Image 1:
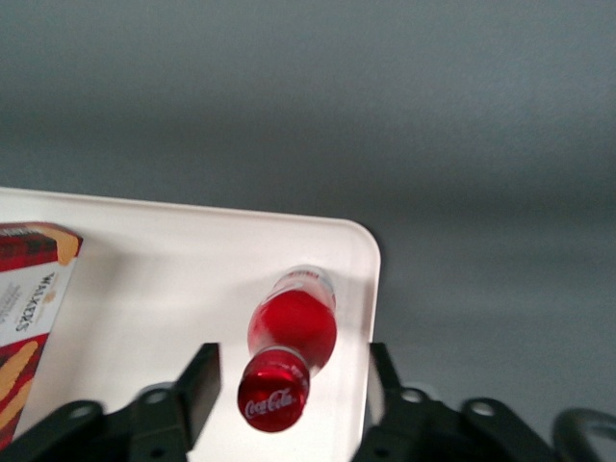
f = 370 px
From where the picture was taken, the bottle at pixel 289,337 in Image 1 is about 17.8 cm away.
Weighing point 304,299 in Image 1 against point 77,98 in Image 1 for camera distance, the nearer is point 304,299 in Image 1.
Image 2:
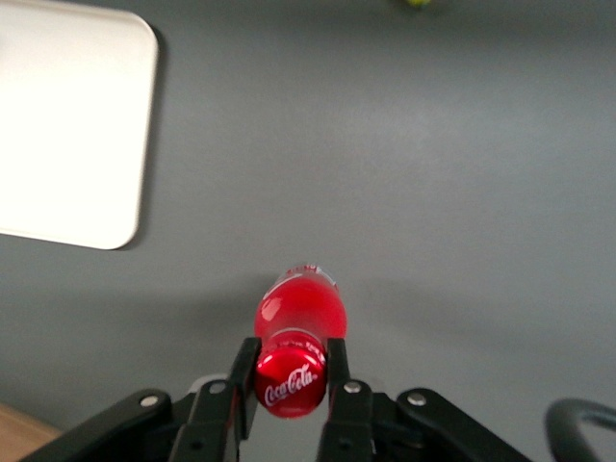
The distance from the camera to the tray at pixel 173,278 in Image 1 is 31.8 cm.
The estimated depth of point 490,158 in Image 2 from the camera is 42.6 cm.
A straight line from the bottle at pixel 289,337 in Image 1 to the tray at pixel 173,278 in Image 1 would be 17.7 cm long.
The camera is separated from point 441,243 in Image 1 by 31.5 cm.
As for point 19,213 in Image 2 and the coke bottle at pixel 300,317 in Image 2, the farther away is point 19,213 in Image 2.
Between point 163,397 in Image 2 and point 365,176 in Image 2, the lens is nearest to point 163,397 in Image 2.
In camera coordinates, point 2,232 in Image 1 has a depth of 25.4 cm.
